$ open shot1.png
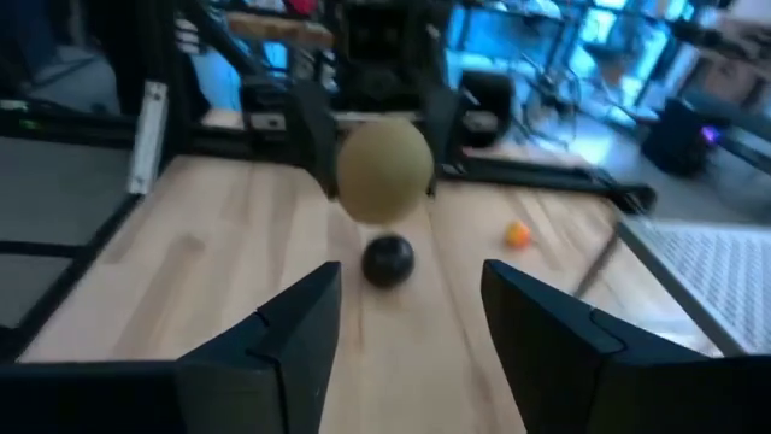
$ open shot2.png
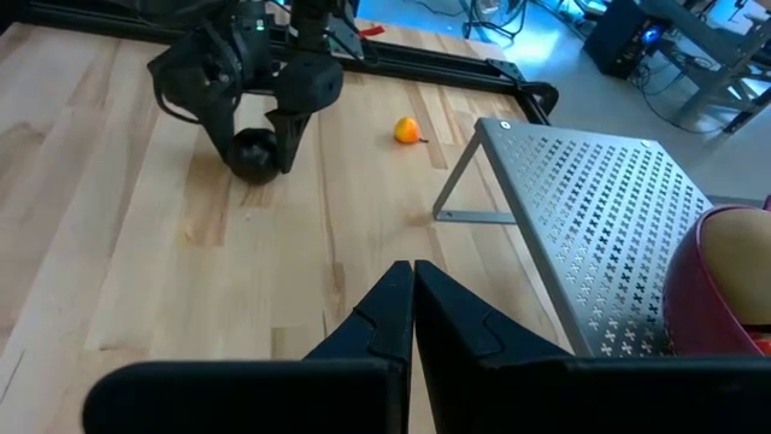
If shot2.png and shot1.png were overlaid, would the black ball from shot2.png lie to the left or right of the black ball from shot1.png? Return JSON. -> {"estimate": "left"}
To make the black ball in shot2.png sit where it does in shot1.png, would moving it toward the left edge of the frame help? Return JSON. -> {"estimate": "no"}
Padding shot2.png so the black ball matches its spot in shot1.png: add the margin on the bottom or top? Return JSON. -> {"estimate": "top"}
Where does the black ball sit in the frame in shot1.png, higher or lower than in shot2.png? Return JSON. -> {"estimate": "lower"}
